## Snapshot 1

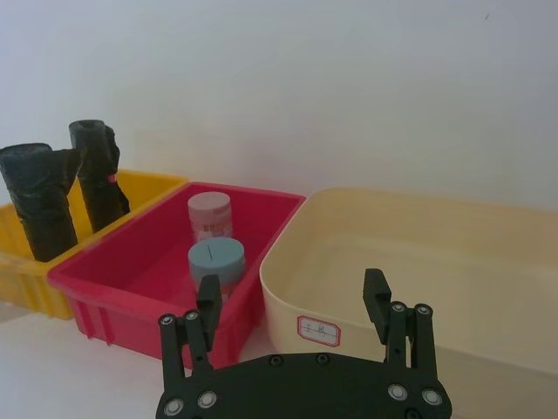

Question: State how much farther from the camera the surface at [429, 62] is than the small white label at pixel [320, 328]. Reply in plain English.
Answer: 16.2 centimetres, approximately.

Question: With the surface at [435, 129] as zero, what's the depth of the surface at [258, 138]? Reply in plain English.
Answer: It's 8.5 centimetres deeper.

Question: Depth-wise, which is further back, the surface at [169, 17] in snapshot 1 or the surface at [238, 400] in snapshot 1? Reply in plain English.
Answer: Looks like the surface at [169, 17] in snapshot 1.

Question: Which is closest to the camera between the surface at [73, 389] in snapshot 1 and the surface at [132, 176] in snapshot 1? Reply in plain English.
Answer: The surface at [73, 389] in snapshot 1 is closer to the camera.

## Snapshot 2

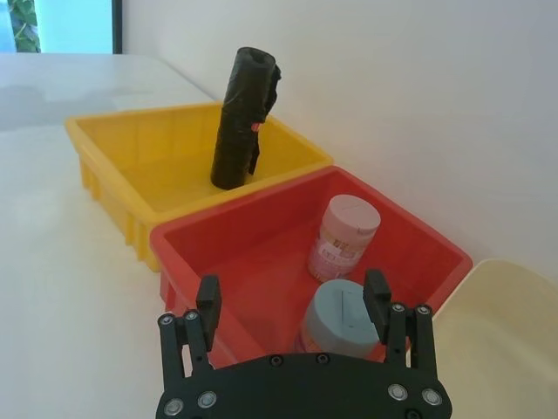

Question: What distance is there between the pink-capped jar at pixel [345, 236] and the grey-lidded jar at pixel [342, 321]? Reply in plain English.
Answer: They're about 10.3 centimetres apart.

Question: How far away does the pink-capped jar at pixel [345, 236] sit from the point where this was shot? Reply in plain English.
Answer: That's 30.2 centimetres.

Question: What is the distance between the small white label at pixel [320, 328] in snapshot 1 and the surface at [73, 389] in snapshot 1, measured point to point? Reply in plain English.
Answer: approx 21.2 centimetres

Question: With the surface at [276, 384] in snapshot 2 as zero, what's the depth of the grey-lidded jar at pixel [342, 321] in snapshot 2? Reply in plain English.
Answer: That's about 10.6 centimetres.

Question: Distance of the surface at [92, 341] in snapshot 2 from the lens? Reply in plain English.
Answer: Somewhere near 24.9 centimetres.

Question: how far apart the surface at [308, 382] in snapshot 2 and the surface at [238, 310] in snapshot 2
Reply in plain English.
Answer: That's roughly 19.9 centimetres.

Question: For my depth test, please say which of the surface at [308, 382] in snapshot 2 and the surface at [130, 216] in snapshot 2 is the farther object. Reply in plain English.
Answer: The surface at [130, 216] in snapshot 2 is further.

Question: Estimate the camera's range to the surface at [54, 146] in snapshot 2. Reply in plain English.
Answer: Maybe 40.6 centimetres.

